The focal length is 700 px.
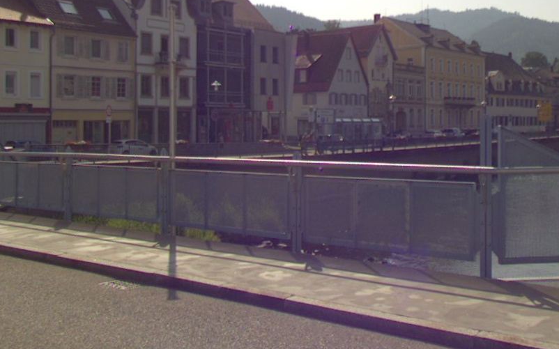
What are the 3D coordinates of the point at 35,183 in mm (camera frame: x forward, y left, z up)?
(11273, 3876, -129)

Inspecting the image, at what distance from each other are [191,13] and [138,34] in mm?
8401

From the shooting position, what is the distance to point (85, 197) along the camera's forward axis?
10.4 metres

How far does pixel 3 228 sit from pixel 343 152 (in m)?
42.1

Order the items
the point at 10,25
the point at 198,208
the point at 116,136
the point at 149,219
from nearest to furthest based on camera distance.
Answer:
the point at 198,208
the point at 149,219
the point at 10,25
the point at 116,136

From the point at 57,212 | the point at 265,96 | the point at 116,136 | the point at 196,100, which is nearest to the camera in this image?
the point at 57,212

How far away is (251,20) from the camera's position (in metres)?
71.1

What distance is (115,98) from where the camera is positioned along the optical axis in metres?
55.0

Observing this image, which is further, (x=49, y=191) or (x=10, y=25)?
(x=10, y=25)

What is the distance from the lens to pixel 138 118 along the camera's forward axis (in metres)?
57.4

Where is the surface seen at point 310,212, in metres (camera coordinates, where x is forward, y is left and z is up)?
(7.70, -0.34, -0.40)

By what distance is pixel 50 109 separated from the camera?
165 feet

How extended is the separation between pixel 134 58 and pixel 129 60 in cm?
54

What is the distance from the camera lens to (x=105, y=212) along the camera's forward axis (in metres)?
10.2

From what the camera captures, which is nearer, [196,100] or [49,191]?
[49,191]

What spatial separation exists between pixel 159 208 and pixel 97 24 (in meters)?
47.9

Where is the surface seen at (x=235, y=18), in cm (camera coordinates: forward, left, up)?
(6885, 440, 1520)

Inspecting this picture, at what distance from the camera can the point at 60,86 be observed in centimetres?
5093

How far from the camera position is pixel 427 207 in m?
6.81

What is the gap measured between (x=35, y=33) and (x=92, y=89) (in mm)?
6218

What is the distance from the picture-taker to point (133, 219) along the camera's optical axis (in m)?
9.75

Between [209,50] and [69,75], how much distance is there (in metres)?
16.6

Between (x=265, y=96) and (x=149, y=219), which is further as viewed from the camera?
(x=265, y=96)
